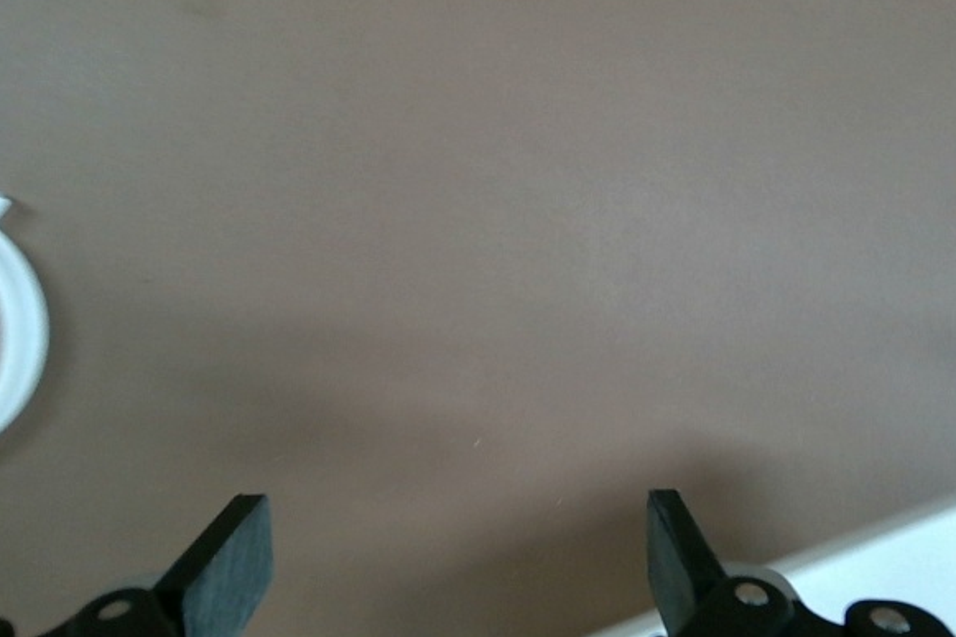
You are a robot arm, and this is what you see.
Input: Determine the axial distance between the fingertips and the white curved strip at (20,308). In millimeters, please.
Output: Still 196 millimeters.
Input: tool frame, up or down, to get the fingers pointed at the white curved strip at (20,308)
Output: Move the gripper up.
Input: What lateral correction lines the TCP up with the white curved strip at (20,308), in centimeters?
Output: Close to 26.3 centimeters left.
